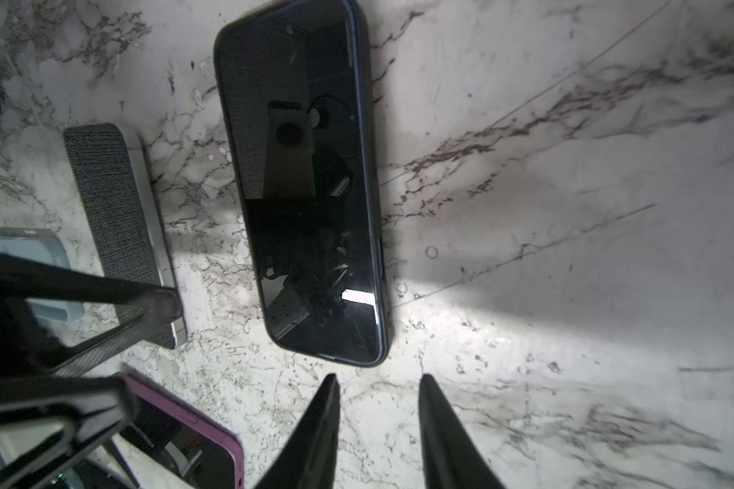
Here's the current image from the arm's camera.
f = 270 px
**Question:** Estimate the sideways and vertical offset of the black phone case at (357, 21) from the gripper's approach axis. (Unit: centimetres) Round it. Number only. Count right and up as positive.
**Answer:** -1, 11

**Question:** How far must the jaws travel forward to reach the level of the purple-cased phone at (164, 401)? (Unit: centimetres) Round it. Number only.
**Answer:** 8

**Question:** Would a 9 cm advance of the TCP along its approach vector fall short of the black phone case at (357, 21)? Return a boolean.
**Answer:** False

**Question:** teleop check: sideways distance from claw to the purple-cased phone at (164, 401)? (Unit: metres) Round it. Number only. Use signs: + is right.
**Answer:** -0.17

